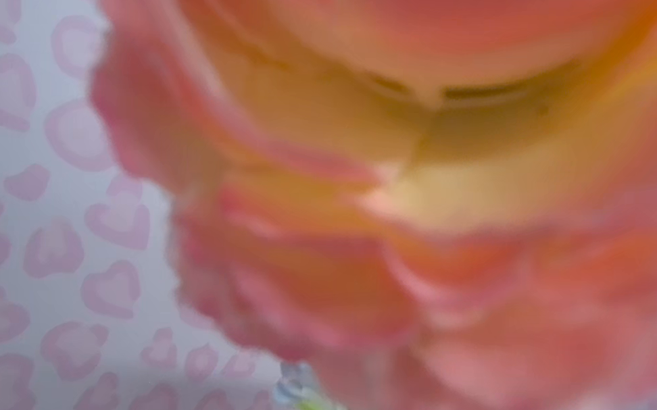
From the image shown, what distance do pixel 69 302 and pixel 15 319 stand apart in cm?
4.9

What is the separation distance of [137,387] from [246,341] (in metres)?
0.549

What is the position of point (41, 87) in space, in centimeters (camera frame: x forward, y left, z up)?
(46.7, 27.8, 10.6)

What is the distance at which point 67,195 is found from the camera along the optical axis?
491 millimetres

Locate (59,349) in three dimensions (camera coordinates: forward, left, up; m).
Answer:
(0.508, 0.288, -0.147)

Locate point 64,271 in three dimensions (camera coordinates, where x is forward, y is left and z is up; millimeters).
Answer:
(499, 277, -67)

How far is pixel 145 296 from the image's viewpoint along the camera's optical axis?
1.772 ft

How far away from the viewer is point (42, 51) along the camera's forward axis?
0.463 metres

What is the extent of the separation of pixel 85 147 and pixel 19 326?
186 mm

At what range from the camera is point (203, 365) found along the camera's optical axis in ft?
1.913

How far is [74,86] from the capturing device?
1.570 feet

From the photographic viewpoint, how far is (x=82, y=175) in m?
0.494

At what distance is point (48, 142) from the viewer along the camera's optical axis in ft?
1.563

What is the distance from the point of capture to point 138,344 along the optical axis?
0.544 m

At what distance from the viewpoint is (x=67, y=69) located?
0.475 m
